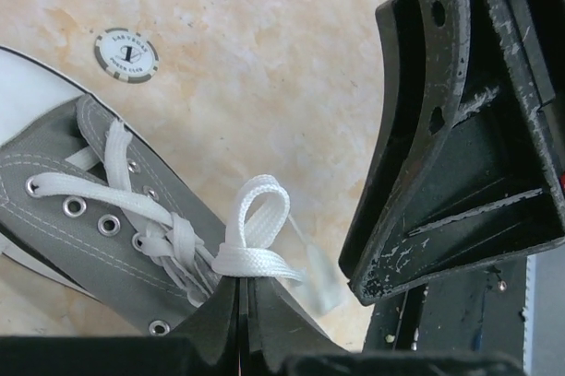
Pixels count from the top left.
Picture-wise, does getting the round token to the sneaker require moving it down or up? down
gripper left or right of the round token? right
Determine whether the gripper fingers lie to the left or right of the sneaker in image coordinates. right
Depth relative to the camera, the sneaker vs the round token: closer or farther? closer
